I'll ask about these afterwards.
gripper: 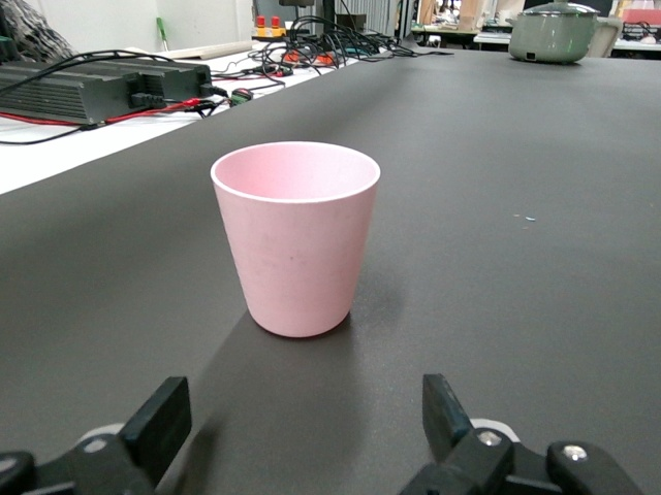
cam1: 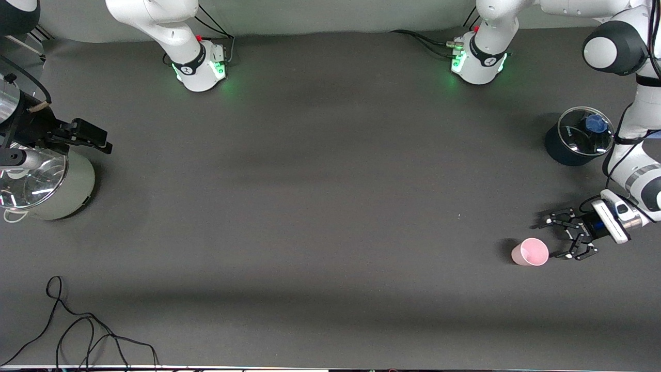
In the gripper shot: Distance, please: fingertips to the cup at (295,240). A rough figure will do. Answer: about 7 cm
